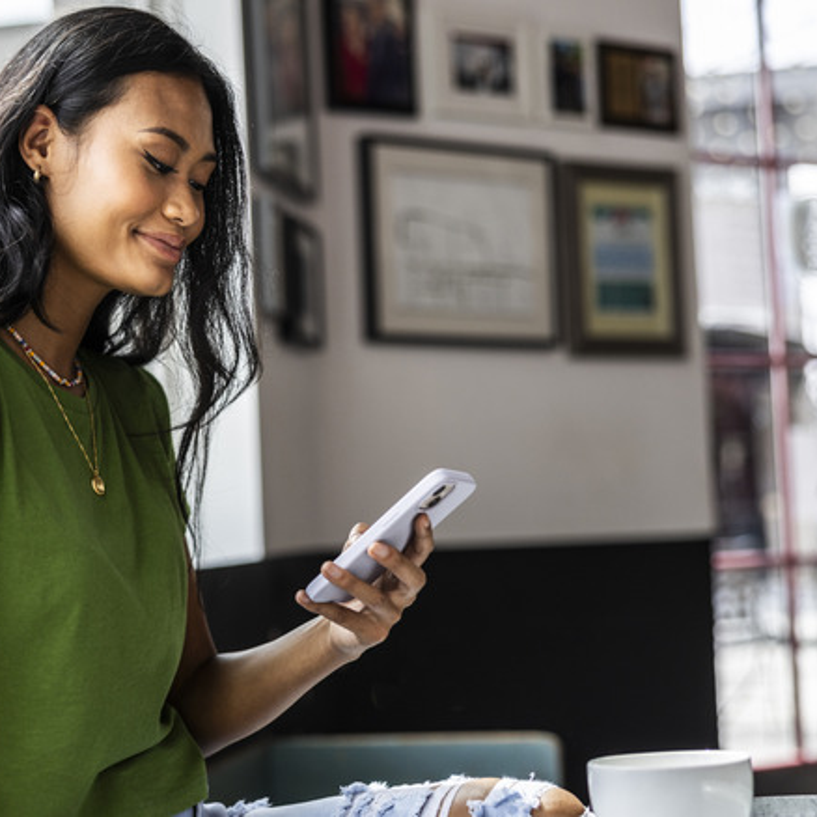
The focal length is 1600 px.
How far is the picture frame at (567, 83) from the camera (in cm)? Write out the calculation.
Endpoints: (566, 35), (569, 120)
True size ≈ 22.6 cm
Size in the image = √((569 − 566)² + (120 − 35)²) = 85 px
Distance from the camera = focal length × true size ÷ size in the image = 1600 × 22.6 ÷ 85 = 425.4 cm
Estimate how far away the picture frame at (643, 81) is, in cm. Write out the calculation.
Endpoints: (638, 45), (638, 129)
True size ≈ 22.9 cm
Size in the image = 129 − 45 = 84 px
Distance from the camera = focal length × true size ÷ size in the image = 1600 × 22.9 ÷ 84 = 436.2 cm
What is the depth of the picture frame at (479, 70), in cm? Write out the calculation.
Endpoints: (478, 13), (478, 120)
True size ≈ 27.0 cm
Size in the image = 120 − 13 = 107 px
Distance from the camera = focal length × true size ÷ size in the image = 1600 × 27.0 ÷ 107 = 403.7 cm
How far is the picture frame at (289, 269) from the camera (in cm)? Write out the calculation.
Endpoints: (283, 207), (291, 346)
True size ≈ 28.7 cm
Size in the image = √((291 − 283)² + (346 − 207)²) = 139 px
Distance from the camera = focal length × true size ÷ size in the image = 1600 × 28.7 ÷ 139 = 330.4 cm
